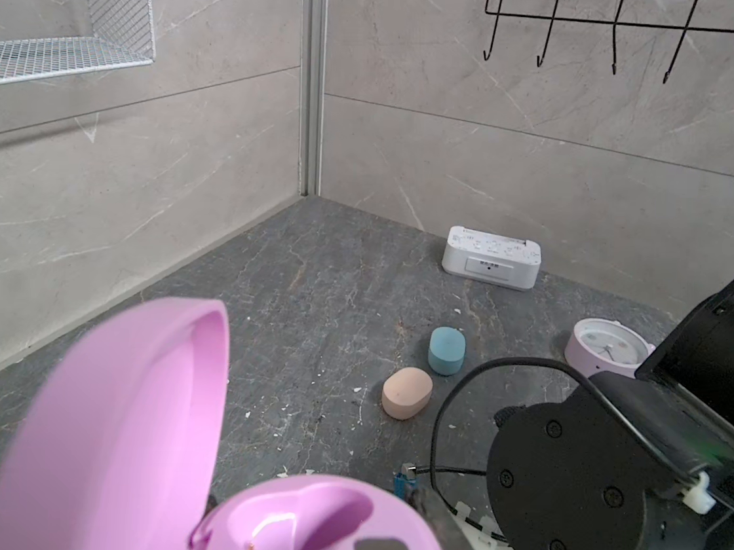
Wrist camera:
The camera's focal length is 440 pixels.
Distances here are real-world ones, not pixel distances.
(1) how far the spot at pixel [407, 408] from the spot at pixel [582, 294]
No need to be exact. Spell it out.
Solution: Thirty-nine centimetres
(2) Can you tell how far the spot at pixel [407, 408] is from the camera? No need to be exact. Spell it out.
Solution: Forty-five centimetres
(3) Give me the depth of the spot at pixel [582, 294]. No need to be exact. Spell it out.
Solution: Seventy centimetres
(4) How much distance separates the camera from the spot at pixel [77, 307]? No need to be exact. Spell it out.
Solution: Fifty-five centimetres
(5) Estimate the real-world distance between the spot at pixel [77, 307] and the spot at pixel [349, 272]. No need to be exact. Spell it out.
Solution: Thirty-nine centimetres
(6) Please report the distance between the lens and the spot at pixel [594, 488]. No need to be exact. Spell it out.
Solution: Fifteen centimetres
